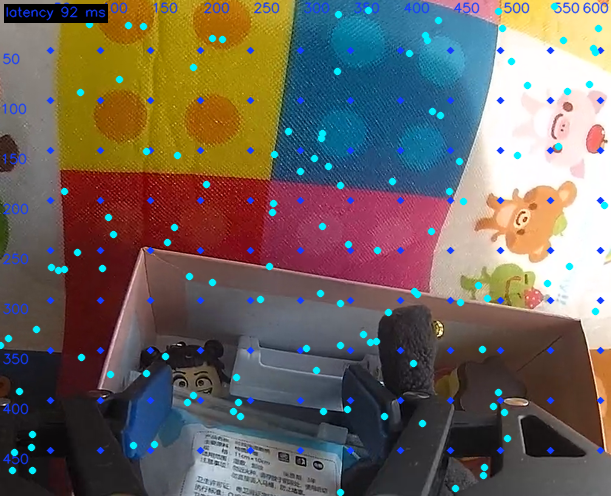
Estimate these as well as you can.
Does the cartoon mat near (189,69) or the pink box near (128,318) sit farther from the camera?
cartoon mat
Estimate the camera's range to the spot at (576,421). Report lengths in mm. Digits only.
164
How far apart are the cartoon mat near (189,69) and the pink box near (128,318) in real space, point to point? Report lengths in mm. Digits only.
106
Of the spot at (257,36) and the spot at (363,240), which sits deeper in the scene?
spot at (363,240)
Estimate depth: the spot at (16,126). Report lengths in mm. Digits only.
170
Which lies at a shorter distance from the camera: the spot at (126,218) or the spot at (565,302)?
spot at (126,218)
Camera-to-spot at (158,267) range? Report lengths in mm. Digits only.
165
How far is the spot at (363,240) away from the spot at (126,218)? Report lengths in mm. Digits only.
121
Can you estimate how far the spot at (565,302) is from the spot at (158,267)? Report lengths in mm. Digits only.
277
